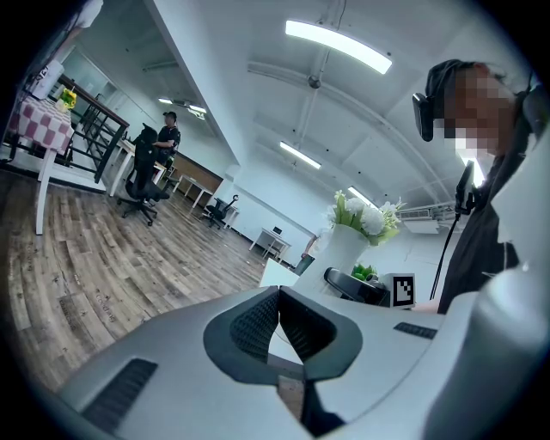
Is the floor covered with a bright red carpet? No, the floor has wood-look planks.
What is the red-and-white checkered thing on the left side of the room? It is a checkered tablecloth draped over a table.
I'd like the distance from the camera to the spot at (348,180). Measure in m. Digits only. 3.50
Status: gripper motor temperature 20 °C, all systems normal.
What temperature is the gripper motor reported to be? 20 °C
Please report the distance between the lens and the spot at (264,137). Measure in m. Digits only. 4.04
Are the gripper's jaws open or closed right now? The gripper looks partly open, with a gap between its dark jaws, though the tips are close together.
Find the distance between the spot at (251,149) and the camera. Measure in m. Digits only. 4.43
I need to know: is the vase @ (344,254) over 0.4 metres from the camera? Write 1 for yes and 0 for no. 0
